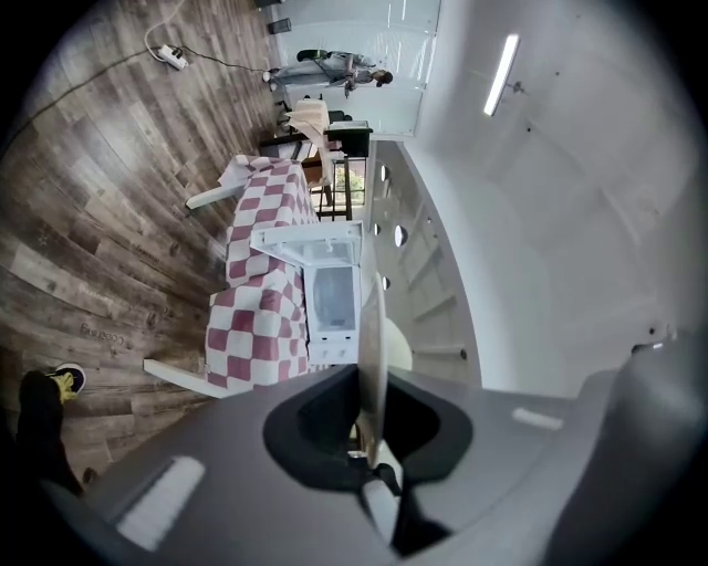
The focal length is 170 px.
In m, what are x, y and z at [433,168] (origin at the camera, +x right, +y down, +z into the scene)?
(1.371, -2.054, 2.503)

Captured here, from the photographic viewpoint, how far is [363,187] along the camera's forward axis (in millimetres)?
5053

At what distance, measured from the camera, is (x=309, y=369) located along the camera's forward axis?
0.704 metres

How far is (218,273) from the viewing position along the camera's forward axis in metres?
1.036

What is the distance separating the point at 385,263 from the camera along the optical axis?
626.3 centimetres

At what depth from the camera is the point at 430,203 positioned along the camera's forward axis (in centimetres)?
222.1

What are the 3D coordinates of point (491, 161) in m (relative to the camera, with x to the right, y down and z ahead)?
(2.512, -2.253, 2.185)

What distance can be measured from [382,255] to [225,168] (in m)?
5.671

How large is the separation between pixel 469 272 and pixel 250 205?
211.3 cm

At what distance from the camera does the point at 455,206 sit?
2140mm

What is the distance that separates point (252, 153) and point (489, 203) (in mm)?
3432

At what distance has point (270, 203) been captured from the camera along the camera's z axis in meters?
0.587

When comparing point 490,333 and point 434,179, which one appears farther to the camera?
point 434,179

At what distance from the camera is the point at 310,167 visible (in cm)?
188.6

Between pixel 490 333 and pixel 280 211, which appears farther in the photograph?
pixel 490 333

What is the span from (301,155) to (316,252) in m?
3.695

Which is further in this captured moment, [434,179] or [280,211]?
[434,179]
